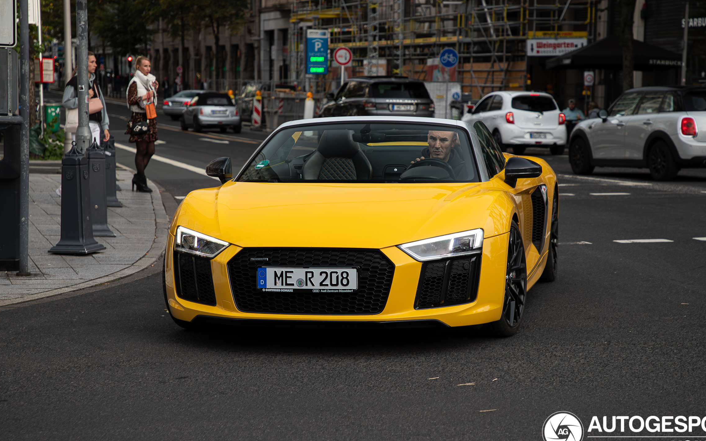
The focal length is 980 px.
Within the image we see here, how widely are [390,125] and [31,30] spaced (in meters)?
17.9

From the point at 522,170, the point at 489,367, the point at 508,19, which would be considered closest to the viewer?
the point at 489,367

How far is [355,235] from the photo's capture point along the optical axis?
190 inches

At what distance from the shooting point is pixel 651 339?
536cm

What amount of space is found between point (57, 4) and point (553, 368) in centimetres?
6401

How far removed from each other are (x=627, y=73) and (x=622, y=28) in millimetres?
1311

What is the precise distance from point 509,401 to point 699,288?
3292 mm

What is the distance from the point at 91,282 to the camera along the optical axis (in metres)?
7.29

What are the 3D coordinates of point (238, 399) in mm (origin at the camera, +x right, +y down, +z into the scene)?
(-491, 768, 4217)

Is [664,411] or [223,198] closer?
[664,411]

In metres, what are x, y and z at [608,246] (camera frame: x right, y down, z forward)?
(2.40, 0.24, 9.25)

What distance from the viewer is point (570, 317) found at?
599 centimetres

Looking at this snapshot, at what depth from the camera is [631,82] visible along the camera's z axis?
27218 mm

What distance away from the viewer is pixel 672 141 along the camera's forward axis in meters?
16.2

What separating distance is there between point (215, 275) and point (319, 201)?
714 mm

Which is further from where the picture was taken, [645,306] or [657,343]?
[645,306]

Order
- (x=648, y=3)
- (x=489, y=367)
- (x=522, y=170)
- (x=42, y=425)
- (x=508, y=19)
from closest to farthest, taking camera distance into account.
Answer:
(x=42, y=425) < (x=489, y=367) < (x=522, y=170) < (x=648, y=3) < (x=508, y=19)

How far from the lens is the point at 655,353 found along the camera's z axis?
503 centimetres

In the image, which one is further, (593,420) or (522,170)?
(522,170)

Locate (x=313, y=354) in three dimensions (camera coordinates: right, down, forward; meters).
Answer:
(-0.20, 0.68, 5.00)

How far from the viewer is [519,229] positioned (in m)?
5.64

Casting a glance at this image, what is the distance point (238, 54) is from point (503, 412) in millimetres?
65645

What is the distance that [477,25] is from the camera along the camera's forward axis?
1486 inches
